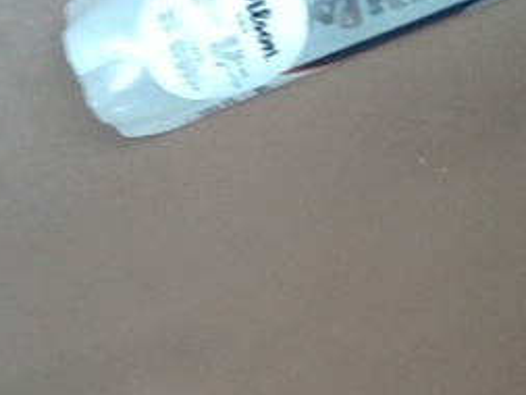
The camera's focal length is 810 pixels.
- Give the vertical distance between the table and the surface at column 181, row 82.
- approx. 7 cm
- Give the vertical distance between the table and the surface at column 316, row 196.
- approx. 0 cm
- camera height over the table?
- approx. 41 cm
